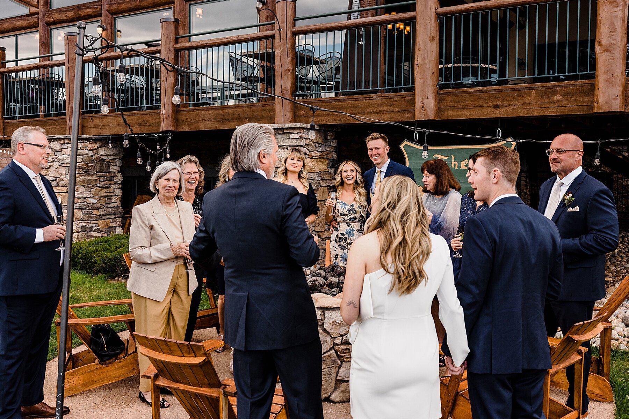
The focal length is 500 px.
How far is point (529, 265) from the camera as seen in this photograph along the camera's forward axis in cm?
249

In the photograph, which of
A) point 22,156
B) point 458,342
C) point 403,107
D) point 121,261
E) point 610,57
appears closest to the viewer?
point 458,342

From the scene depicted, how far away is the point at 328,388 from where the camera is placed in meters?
3.98

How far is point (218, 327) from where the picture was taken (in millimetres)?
5414

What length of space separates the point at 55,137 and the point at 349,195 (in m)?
7.61

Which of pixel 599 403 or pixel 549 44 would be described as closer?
pixel 599 403

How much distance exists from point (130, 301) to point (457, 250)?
2950 mm

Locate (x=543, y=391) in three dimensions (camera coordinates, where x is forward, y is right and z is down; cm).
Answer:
(286, 131, 105)

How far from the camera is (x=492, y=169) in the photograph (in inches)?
104

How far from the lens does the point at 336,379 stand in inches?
159

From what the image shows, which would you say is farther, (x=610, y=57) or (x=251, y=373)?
(x=610, y=57)

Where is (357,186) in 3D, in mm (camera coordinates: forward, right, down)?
(5629, 487, -260)

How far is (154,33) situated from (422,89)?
8.20 meters

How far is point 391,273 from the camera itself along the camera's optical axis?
93.4 inches

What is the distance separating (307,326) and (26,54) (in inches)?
573

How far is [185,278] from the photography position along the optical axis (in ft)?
13.3

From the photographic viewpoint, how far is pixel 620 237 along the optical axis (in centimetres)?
1013

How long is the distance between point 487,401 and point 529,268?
28.4 inches

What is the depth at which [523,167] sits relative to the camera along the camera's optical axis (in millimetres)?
9492

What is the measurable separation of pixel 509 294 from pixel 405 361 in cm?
62

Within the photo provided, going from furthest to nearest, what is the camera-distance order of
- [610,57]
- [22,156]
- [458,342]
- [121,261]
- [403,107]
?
[121,261] → [403,107] → [610,57] → [22,156] → [458,342]

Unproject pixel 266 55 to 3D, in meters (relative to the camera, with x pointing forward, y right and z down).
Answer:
(8.28, -0.79, -2.55)

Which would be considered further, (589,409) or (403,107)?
(403,107)
